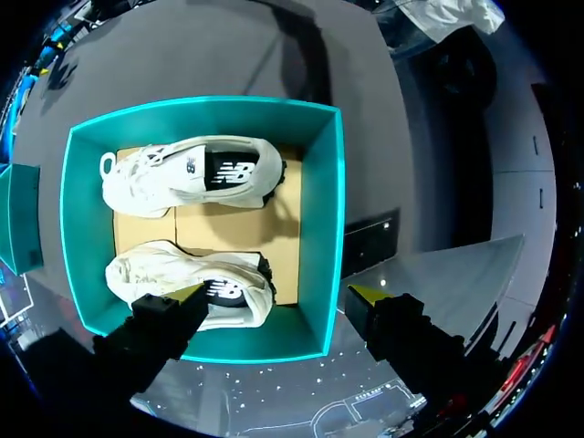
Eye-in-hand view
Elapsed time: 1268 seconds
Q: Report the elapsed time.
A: The elapsed time is 1268 seconds.
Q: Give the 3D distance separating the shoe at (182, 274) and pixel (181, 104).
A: 7.7 in
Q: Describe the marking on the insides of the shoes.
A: The black insoles carry a white striped "NB" logo.
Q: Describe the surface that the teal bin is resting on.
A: The bin rests on a gray surface, with printed white lines visible toward the bottom of the photo.
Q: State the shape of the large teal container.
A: Roughly rectangular, with an open top.
